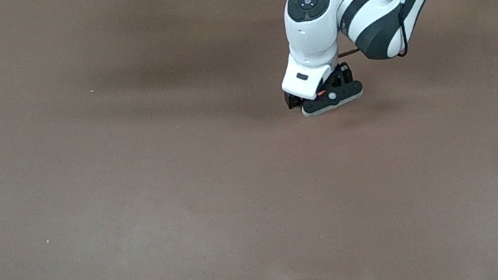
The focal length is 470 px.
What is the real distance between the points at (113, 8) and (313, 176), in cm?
67.0
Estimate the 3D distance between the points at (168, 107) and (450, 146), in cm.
65.9
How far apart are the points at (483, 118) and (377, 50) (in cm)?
45.3
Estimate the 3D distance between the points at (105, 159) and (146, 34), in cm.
31.7
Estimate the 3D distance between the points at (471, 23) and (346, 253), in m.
0.624
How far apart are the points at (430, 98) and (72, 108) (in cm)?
84.9
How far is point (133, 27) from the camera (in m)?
1.194
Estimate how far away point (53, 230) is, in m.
1.024
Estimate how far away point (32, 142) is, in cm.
109.0
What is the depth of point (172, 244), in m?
1.009
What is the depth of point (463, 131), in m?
1.081
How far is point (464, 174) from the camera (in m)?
1.048
